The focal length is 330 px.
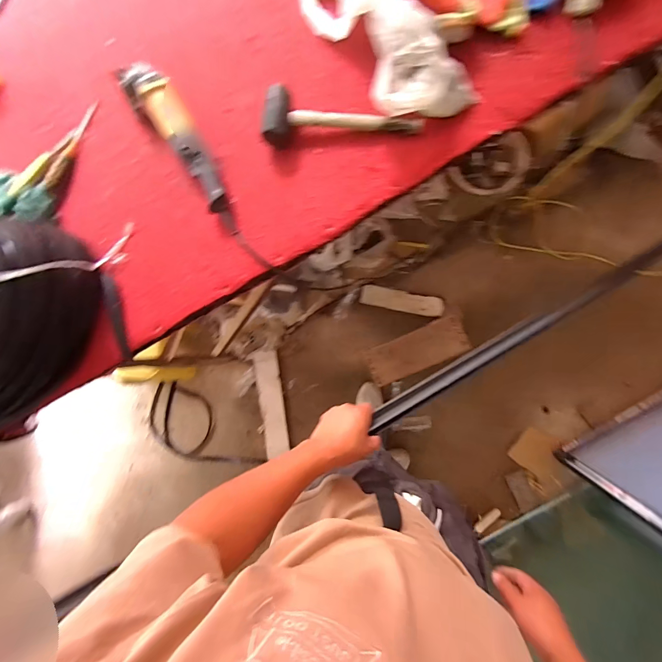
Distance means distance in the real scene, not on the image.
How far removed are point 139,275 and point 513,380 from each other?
1336 mm

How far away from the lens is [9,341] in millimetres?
609

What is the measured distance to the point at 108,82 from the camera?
0.74m

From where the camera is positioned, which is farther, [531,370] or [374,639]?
[531,370]

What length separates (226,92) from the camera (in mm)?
685

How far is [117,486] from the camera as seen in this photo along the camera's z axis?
5.144 feet

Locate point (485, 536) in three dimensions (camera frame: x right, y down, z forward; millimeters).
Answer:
(612, 811, 1304)

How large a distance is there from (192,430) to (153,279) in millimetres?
1047

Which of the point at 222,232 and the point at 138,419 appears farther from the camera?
the point at 138,419

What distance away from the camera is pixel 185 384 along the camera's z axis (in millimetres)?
1548

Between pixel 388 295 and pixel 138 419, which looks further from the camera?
pixel 138 419

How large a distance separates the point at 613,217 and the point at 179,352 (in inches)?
79.11

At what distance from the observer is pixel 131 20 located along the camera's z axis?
0.76m

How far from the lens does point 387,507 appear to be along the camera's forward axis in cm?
47.7

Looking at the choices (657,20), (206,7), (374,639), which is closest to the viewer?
(374,639)

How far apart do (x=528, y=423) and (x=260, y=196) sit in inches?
52.18

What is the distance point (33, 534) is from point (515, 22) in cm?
265.1

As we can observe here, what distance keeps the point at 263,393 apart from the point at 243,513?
3.554 feet

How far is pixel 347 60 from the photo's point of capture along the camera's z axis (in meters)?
0.68

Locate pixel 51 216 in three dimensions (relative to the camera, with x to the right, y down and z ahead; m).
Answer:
(-0.613, -0.252, 0.725)

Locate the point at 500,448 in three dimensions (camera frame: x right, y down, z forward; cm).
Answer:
(69.8, 48.6, 136.3)

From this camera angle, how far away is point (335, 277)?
4.107 feet

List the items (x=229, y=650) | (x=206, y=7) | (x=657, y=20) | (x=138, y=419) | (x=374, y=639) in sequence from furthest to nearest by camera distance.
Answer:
(x=138, y=419), (x=206, y=7), (x=657, y=20), (x=374, y=639), (x=229, y=650)
